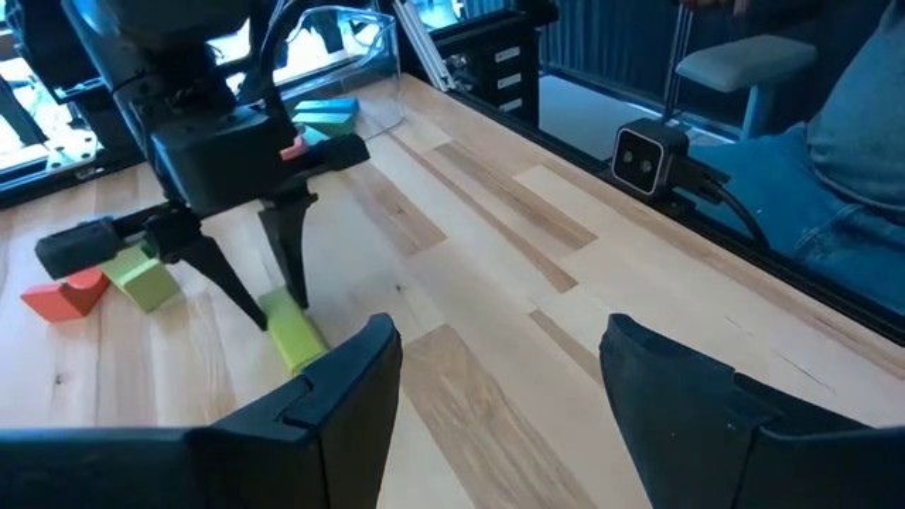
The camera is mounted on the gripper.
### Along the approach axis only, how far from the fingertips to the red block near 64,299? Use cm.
approximately 20.5 centimeters

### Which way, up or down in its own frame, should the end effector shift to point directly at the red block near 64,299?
down

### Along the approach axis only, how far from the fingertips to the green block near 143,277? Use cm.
approximately 21.0 centimeters

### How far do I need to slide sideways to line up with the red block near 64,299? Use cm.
left: 29.9 centimeters

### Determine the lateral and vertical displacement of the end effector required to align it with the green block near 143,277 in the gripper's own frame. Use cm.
left: 24.0 centimeters, down: 7.1 centimeters

